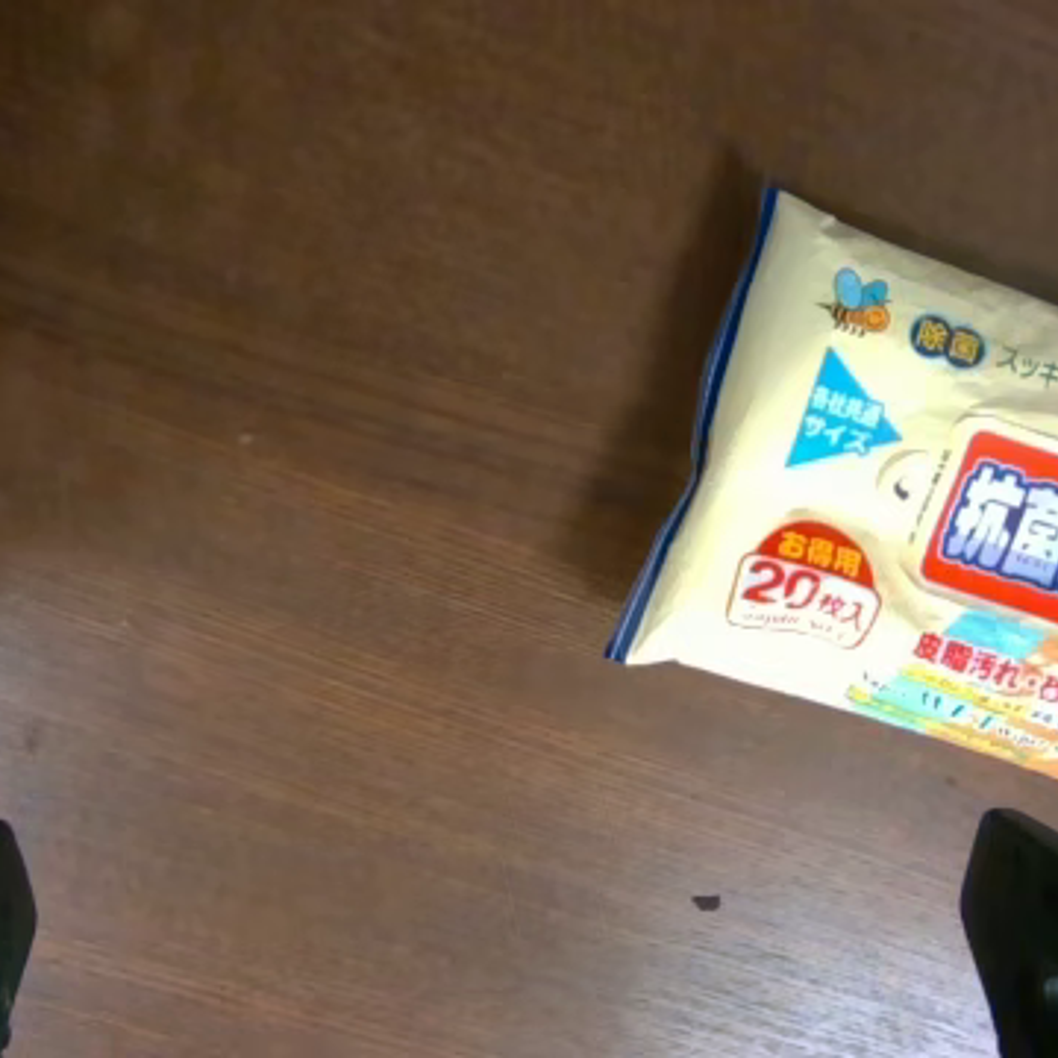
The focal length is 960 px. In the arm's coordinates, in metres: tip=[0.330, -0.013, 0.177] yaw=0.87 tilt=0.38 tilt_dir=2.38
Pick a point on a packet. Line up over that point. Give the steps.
Packet: pixel (1027, 542)
Going straight down, the gripper lands at: (485, 598)
Gap right in the picture ~ 0.145 m
Gap up in the picture ~ 0.020 m
Picture right, in the arm's axes = (cos(yaw), sin(yaw)) = (cos(0.87), sin(0.87)) = (0.645, 0.764)
Picture up, in the arm's axes = (-sin(yaw), cos(yaw)) = (-0.764, 0.645)
Move = gap right * picture right + gap up * picture up = 0.145 * (0.645, 0.764) + 0.020 * (-0.764, 0.645) = (0.078, 0.124) m
Goal = tip + move = (0.330, -0.013) + (0.078, 0.124) = (0.408, 0.111) m
Length of the move = sqrt(0.078**2 + 0.124**2) = 0.146 m
Lined up already (within 0.02 m)? 0.146 >= 0.02, so no
